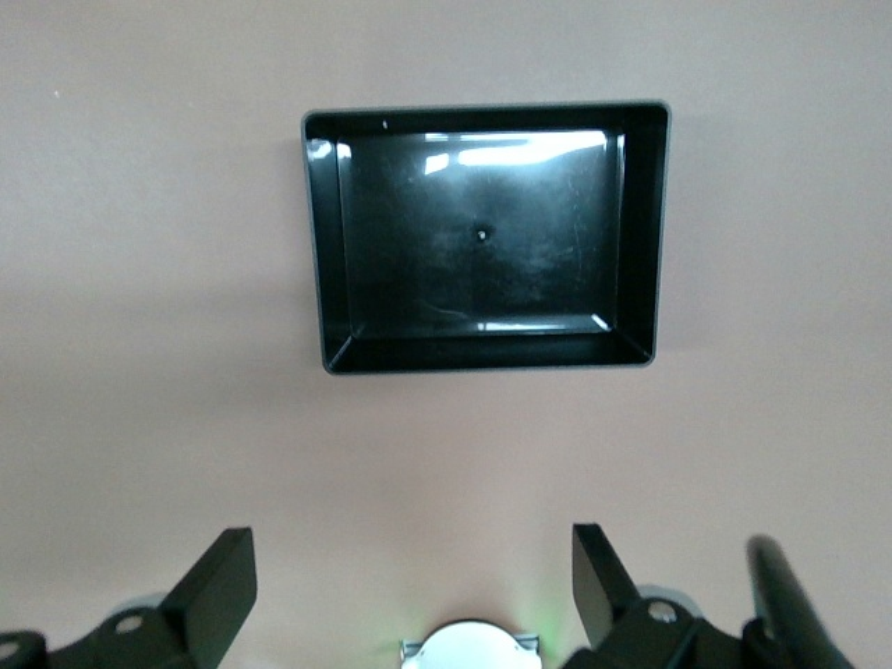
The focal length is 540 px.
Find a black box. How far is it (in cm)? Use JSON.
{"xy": [640, 237], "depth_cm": 54.5}
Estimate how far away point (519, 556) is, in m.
0.689
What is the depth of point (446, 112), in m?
0.498
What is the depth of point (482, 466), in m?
0.657
